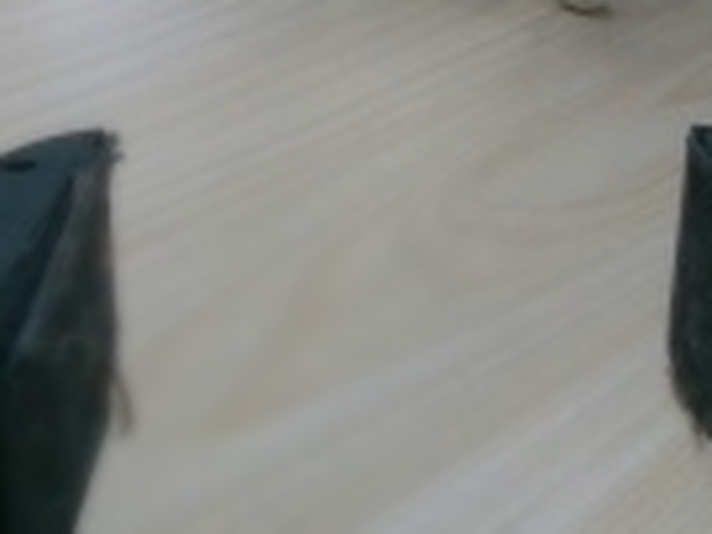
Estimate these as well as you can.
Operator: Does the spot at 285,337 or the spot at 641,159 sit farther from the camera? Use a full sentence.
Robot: Looking at the spot at 285,337 and the spot at 641,159, the one further back is the spot at 641,159.
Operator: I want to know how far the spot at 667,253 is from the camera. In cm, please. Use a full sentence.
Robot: The spot at 667,253 has a depth from the camera of 24.7 cm.
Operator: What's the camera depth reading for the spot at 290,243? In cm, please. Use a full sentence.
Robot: The distance from the camera to the spot at 290,243 is 24.2 cm.
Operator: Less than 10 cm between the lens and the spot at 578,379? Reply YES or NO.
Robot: NO
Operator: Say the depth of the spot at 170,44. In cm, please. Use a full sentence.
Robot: The spot at 170,44 lies at roughly 30.9 cm from the camera.
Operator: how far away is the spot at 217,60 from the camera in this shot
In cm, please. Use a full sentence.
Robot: The distance from the camera to the spot at 217,60 is 30.3 cm.
